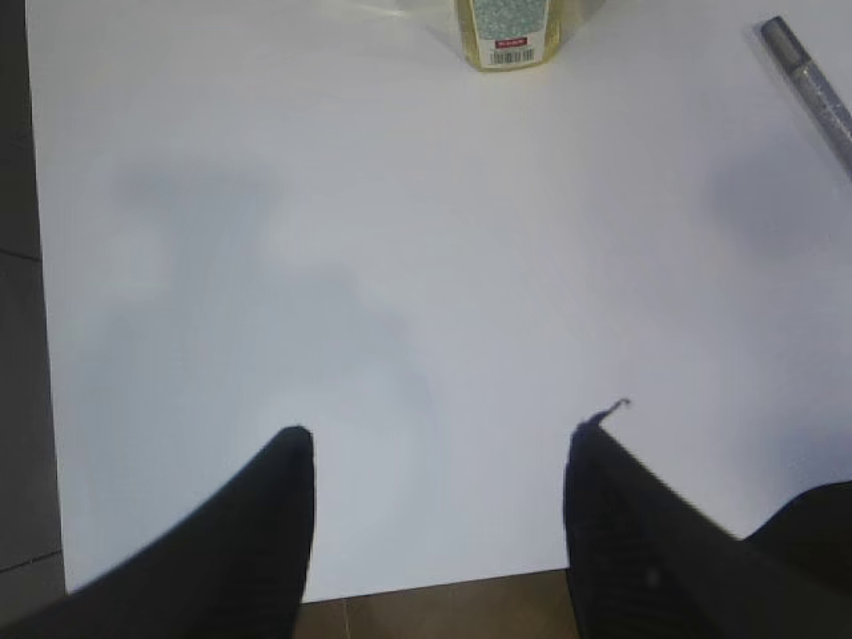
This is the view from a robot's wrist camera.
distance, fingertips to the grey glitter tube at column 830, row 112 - 36.5 cm.
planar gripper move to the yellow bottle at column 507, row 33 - Right: 4.1 cm; up: 7.8 cm.
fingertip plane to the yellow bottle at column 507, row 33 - 29.4 cm.
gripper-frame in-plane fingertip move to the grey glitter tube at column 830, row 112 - Right: 22.3 cm; up: 3.7 cm.
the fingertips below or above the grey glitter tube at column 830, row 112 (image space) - Below.
